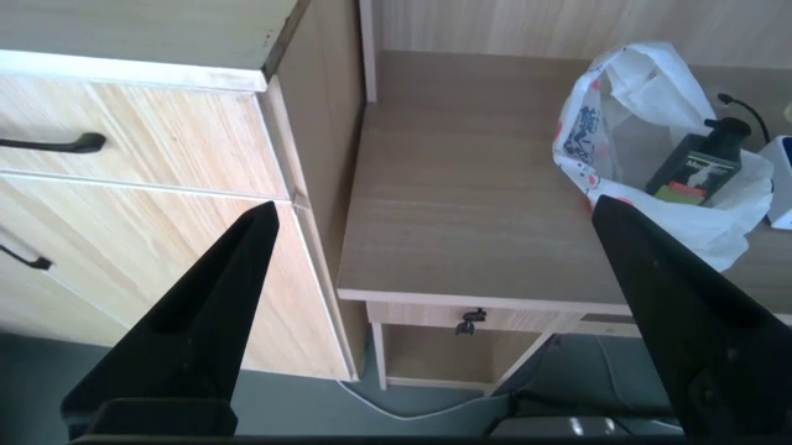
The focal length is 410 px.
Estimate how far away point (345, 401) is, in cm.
109.5
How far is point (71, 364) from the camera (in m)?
1.18
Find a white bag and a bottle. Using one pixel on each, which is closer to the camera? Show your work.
White bag: pixel (636, 105), depth ≈ 59.1 cm
Bottle: pixel (702, 165), depth ≈ 48.5 cm
Depths: 48.5 < 59.1
Closer: bottle
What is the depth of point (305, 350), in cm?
85.5
